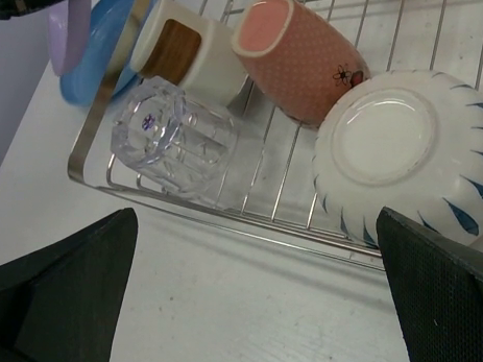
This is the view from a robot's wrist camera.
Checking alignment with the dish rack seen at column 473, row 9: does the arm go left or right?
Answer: Right
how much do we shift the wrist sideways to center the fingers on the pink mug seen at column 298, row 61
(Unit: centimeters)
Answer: Right by 2.5cm
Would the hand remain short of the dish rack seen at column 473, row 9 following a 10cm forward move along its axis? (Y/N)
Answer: Y
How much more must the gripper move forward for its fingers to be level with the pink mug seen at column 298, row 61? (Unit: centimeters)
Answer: Approx. 11.2cm
